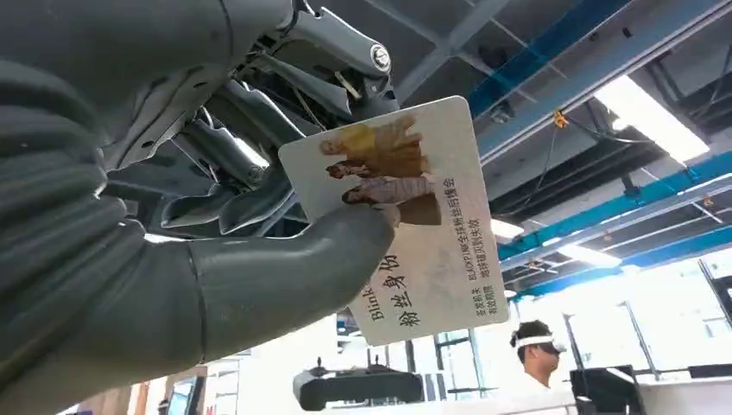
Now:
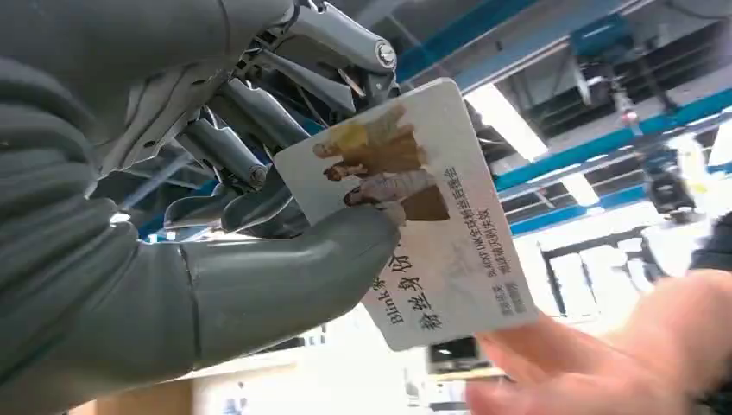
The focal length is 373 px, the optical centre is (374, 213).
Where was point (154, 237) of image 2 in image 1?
hidden
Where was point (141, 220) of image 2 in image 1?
hidden
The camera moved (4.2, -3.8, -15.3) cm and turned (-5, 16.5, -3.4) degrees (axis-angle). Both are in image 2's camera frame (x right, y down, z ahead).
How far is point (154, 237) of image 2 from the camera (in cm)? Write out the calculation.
In image 1: hidden, so can't triangulate
Depth by eye ≈ 394.0 cm
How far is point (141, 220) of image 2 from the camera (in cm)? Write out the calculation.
In image 1: hidden, so can't triangulate
Depth by eye ≈ 404.9 cm
